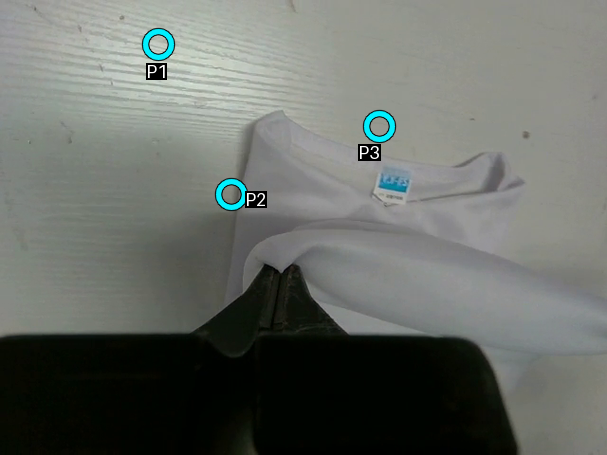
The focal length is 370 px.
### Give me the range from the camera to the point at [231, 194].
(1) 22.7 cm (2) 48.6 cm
1

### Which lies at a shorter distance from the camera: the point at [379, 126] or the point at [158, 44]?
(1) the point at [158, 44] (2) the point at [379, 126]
1

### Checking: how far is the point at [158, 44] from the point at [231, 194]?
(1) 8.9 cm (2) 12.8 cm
1

